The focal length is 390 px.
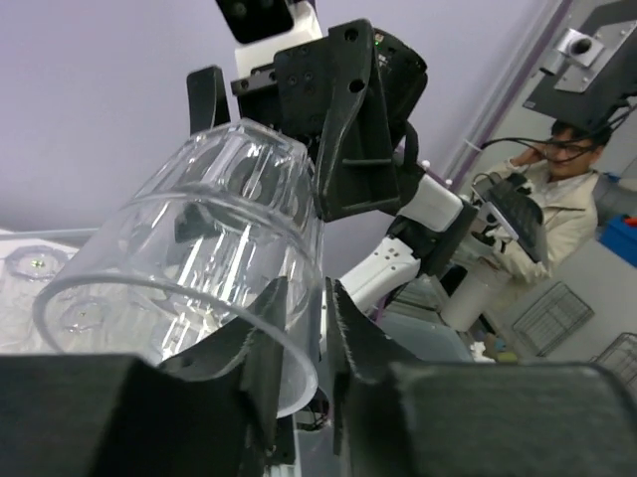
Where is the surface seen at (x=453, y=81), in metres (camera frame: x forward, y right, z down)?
(0.672, 0.224, -0.279)

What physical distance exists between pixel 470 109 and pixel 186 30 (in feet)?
1.64

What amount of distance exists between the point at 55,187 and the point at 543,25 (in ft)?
2.84

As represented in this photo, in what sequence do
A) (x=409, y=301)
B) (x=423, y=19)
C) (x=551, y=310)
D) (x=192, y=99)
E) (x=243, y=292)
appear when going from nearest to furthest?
(x=243, y=292), (x=192, y=99), (x=423, y=19), (x=409, y=301), (x=551, y=310)

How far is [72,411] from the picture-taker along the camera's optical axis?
1.24 inches

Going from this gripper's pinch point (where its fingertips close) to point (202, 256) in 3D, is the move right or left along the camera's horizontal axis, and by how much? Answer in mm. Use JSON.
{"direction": "left", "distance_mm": 28}

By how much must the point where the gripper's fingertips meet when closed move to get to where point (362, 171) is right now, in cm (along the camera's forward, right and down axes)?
(5.3, 2.8, -6.1)

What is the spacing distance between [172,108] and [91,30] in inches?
5.85

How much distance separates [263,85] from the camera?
0.766ft

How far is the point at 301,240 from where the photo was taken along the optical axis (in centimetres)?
14.2

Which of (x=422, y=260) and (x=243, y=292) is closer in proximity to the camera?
(x=243, y=292)

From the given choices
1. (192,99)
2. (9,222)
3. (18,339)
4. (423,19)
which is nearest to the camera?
(192,99)

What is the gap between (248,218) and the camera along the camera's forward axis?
129 mm

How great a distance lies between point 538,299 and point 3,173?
2.59 meters

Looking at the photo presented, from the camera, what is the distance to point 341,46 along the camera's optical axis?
0.20 metres

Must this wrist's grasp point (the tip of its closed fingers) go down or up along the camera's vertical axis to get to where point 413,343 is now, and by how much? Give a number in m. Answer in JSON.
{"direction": "down", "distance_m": 0.204}

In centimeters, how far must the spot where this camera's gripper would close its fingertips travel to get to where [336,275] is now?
70.1

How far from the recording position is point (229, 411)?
67 mm

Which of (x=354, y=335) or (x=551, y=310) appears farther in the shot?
(x=551, y=310)

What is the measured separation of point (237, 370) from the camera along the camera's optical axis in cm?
7.3

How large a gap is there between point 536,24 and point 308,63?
61.4cm

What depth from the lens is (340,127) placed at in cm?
17.7

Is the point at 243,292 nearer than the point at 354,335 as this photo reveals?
No

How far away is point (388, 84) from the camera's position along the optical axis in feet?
0.93

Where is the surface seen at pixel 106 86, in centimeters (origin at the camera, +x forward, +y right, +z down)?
(60.2, -34.2, -24.3)

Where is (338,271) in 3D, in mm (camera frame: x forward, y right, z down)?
(840, 30, 65)

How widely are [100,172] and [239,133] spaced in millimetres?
623
